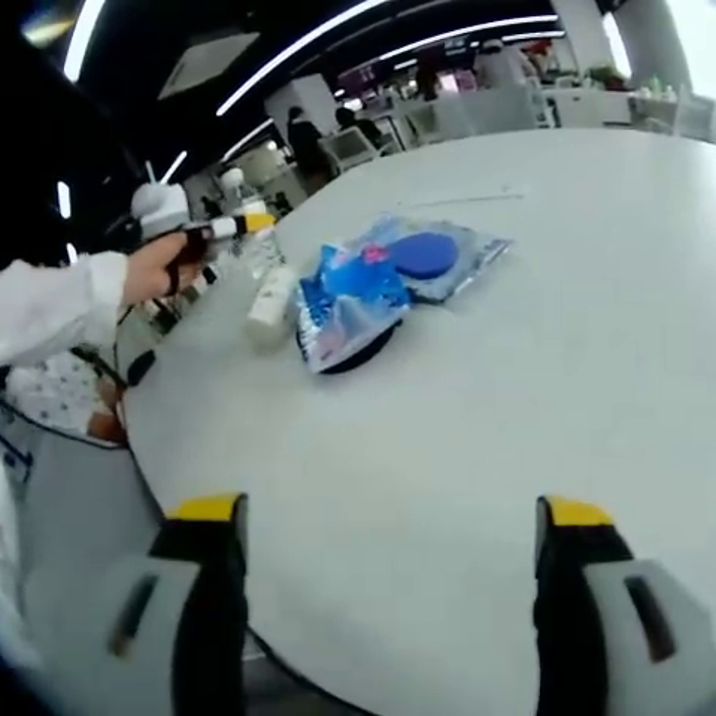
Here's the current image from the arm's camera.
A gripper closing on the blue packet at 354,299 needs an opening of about 4.2 in.
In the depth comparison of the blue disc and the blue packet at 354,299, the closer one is the blue packet.
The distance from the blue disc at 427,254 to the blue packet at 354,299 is 5.5 in.
